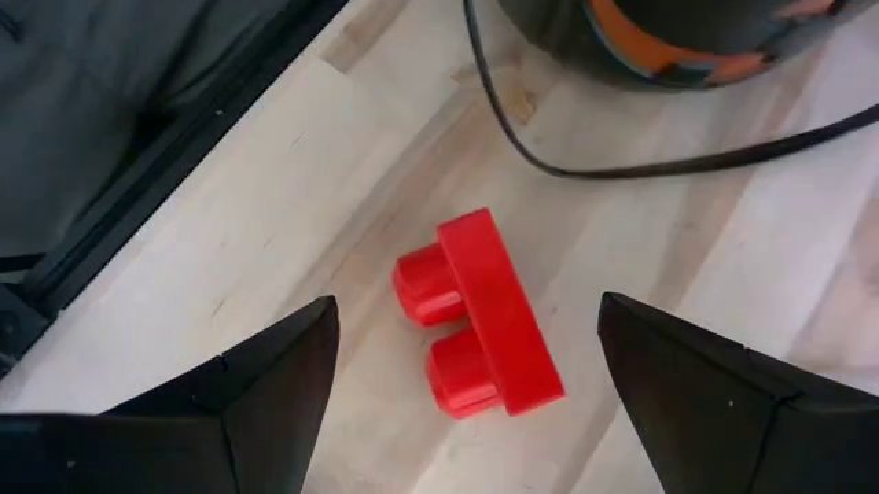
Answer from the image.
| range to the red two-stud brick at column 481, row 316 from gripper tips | 2.9 cm |
